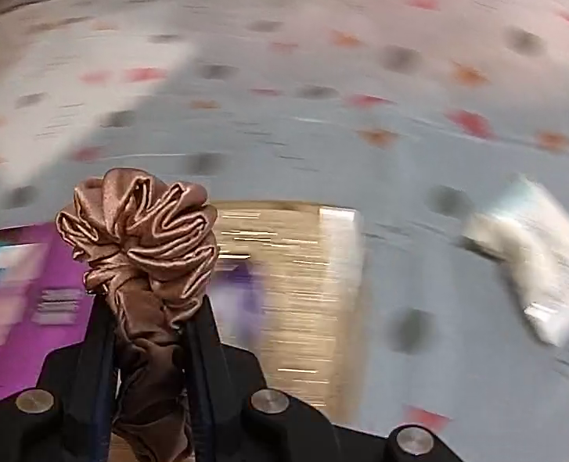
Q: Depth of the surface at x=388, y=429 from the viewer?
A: 27.4 centimetres
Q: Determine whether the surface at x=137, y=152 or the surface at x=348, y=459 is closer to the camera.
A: the surface at x=348, y=459
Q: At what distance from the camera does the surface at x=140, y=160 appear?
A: 46.0 centimetres
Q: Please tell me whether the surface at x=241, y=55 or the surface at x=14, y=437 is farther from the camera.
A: the surface at x=241, y=55
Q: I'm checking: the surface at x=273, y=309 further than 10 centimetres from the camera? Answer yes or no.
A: yes
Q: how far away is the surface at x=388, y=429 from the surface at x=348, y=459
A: 21.9 centimetres
